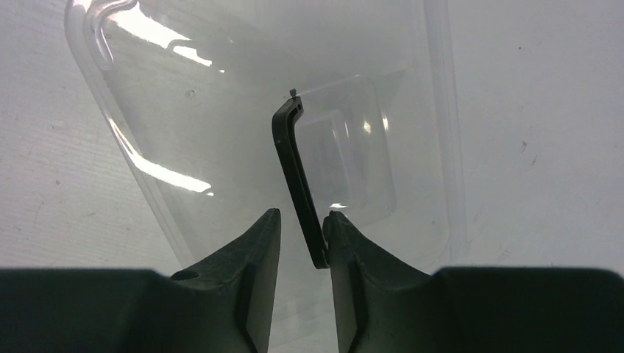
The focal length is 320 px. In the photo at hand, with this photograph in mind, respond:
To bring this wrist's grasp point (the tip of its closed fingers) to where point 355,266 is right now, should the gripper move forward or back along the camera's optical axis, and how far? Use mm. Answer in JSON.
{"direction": "back", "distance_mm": 70}

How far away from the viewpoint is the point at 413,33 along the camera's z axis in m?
0.174

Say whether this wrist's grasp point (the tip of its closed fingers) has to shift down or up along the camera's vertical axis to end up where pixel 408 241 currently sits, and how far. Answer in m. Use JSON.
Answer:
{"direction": "down", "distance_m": 0.028}

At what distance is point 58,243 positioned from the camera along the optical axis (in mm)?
177

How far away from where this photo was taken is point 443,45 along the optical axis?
7.06 inches

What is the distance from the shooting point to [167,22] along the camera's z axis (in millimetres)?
150

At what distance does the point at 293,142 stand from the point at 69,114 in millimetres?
117

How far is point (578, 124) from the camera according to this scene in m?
0.217

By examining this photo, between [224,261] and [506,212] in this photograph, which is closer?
[224,261]

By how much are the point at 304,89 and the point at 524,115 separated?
0.146 metres

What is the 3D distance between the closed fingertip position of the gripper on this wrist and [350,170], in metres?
0.058

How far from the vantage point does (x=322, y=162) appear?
0.190 m

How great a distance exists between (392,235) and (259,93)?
129 mm

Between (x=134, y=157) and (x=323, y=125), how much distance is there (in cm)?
10.4

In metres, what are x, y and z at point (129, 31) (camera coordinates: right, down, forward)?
(-0.085, -0.068, 0.148)

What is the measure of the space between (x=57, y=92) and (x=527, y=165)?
283 mm

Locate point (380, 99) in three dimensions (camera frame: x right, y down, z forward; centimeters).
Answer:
(4.1, -4.4, 18.4)

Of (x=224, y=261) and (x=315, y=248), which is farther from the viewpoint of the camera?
(x=315, y=248)

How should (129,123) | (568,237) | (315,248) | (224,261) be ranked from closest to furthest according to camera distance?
(224,261)
(315,248)
(129,123)
(568,237)

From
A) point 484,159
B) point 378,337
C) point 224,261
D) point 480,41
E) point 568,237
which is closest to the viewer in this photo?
point 378,337

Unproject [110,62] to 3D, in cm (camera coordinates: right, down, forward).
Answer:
(-9.6, -5.5, 15.1)

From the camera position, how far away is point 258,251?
91mm

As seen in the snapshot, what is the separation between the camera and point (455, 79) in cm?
18.8

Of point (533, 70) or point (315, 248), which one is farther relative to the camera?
point (533, 70)

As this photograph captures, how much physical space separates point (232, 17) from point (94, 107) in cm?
8.2

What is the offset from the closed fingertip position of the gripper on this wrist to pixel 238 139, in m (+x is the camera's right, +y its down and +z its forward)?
(-0.036, -0.038, 0.027)

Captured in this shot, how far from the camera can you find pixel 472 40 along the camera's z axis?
7.15 inches
